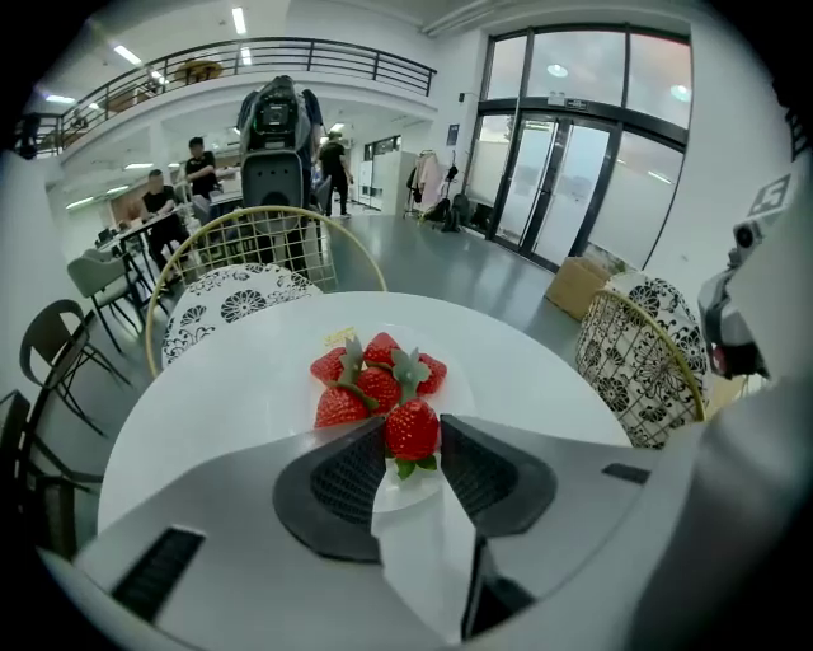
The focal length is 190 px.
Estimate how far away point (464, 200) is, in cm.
327.6
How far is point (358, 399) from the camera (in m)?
0.110
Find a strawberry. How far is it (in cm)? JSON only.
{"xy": [376, 383], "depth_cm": 12.0}
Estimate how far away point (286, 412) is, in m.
0.116
